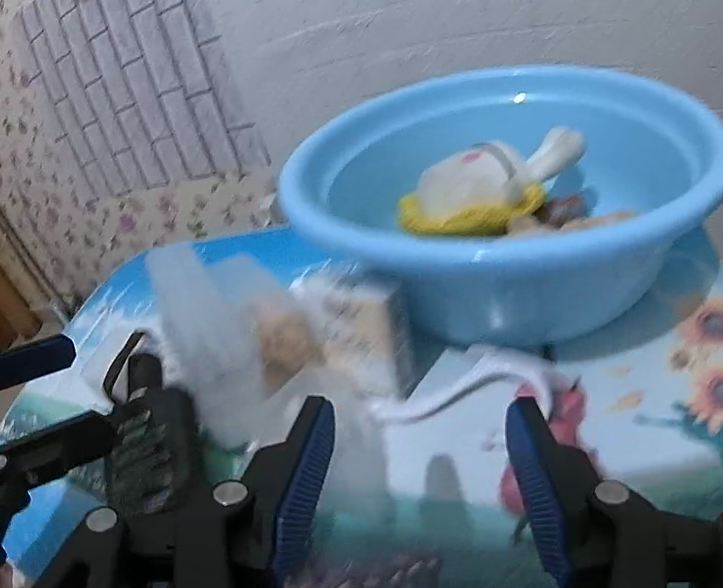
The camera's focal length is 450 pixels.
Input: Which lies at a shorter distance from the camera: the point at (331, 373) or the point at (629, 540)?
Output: The point at (629, 540).
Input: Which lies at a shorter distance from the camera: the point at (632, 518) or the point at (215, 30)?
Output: The point at (632, 518).
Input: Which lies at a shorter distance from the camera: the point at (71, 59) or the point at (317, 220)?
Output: The point at (317, 220).
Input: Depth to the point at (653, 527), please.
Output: ~58 millimetres.
